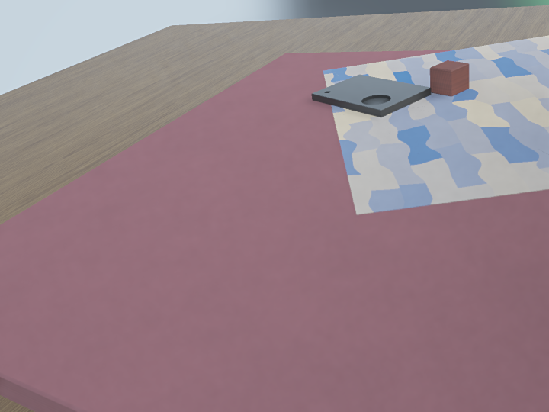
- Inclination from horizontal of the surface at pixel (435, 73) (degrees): 89
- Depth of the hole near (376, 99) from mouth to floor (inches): 0.2
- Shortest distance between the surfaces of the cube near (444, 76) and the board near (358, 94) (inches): 0.2
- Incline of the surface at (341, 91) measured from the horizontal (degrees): 0
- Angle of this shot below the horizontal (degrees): 28
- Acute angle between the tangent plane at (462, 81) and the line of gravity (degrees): 0
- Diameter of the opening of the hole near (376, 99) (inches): 1.6
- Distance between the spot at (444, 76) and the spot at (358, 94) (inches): 4.6
